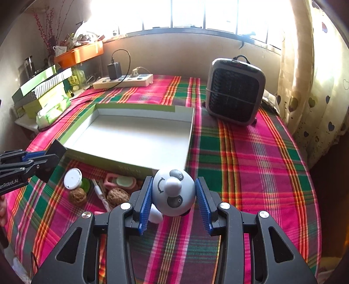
So how far away from us is the plaid cloth at (250, 153) in this picture? -> Around 213 mm.
So how far away from us is the black charger at (114, 70) in this picture? -> Around 408 mm.
So how far away from us is the round white panda toy at (173, 192) in this picture? -> Around 97 mm.
So how far away from us is the surface at (249, 73) in this picture? -> Around 183 mm.
So how far away from us is the surface at (118, 124) in this picture? -> Around 267 mm.
So how far away from us is the surface at (132, 168) in this picture? -> Around 162 mm.
What is the distance between the camera and the surface at (155, 44)? -> Around 462 mm.
